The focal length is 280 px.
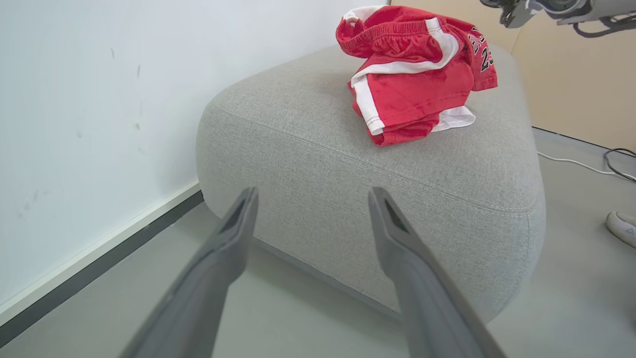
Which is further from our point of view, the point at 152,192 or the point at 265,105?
the point at 152,192

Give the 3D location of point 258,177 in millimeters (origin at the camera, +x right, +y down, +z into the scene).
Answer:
(-92, -3, 424)

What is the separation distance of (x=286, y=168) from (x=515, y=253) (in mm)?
315

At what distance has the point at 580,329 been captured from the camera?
1.759 feet

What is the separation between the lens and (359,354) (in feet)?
1.515

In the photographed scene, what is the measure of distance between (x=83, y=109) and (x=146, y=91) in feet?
0.362

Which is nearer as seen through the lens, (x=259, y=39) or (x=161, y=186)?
(x=161, y=186)

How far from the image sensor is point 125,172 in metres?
0.496

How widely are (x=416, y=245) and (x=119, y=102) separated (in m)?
0.536

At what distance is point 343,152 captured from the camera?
37.2cm

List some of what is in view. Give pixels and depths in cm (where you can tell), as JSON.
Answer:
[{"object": "cable", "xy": [588, 167]}, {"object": "clothing", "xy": [408, 83], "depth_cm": 35.5}, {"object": "seat", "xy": [402, 186], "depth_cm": 34.8}]

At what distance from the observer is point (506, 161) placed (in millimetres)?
359

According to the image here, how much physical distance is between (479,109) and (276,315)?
1.678ft

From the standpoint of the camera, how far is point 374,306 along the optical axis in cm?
48.1

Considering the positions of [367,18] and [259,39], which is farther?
[259,39]

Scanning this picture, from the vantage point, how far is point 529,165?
1.225 feet

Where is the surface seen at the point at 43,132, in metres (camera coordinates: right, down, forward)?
(-0.394, -0.067, 0.366)

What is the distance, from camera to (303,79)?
0.489 metres
